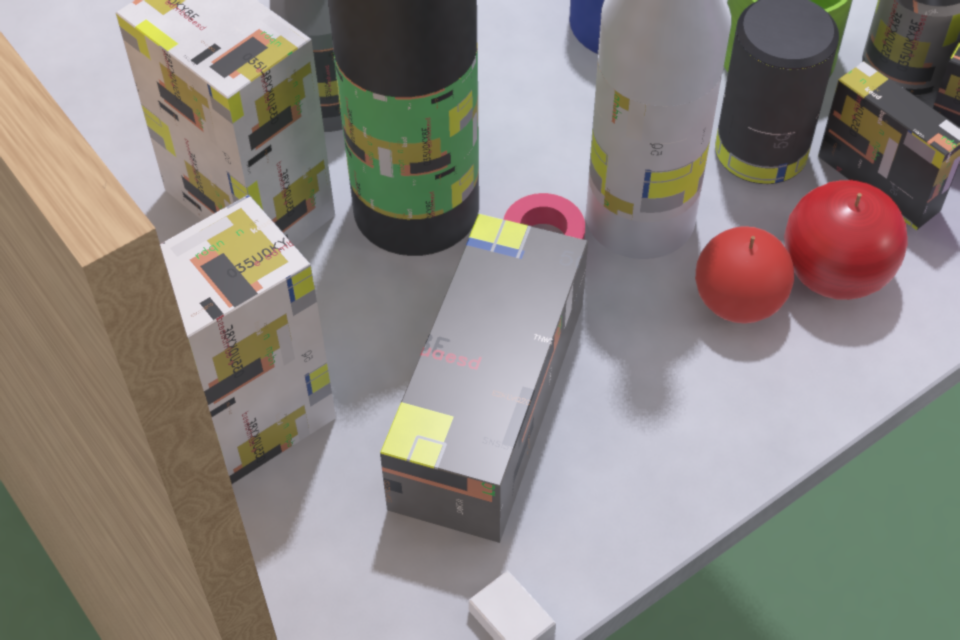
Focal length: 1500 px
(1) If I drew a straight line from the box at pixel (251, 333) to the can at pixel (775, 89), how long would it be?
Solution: 38.3 cm
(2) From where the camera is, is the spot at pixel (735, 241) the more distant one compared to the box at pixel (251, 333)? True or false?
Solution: true
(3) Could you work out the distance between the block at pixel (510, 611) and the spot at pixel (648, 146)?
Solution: 29.3 cm
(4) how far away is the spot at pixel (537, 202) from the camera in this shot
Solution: 101.6 cm
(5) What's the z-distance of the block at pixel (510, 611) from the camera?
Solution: 84.9 cm
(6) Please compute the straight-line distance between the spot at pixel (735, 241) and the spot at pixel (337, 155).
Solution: 29.6 cm
